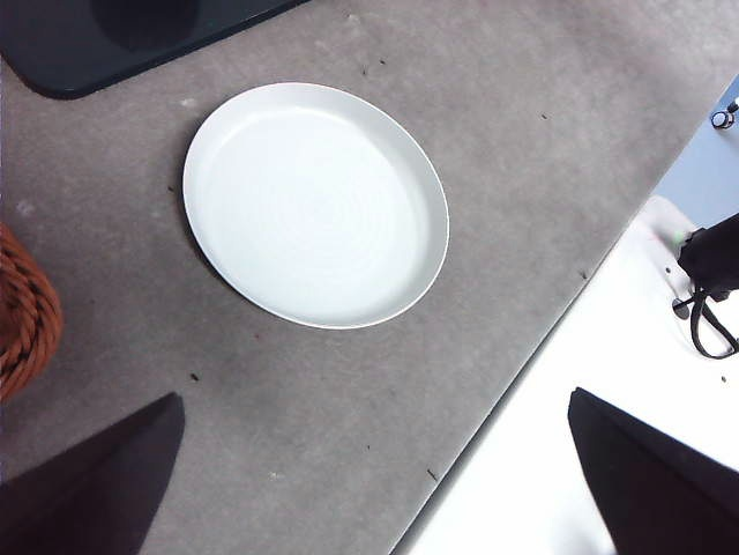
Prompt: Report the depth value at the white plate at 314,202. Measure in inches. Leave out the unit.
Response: 14.6

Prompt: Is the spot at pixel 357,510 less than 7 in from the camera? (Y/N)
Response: N

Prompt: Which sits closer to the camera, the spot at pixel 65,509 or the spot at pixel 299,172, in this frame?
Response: spot at pixel 65,509

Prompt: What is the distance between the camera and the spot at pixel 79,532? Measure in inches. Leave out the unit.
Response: 3.4

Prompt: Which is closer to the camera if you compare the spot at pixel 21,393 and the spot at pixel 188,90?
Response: spot at pixel 21,393

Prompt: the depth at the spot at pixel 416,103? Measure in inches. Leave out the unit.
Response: 17.7

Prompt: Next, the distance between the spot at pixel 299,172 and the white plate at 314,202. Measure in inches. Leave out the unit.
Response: 1.0

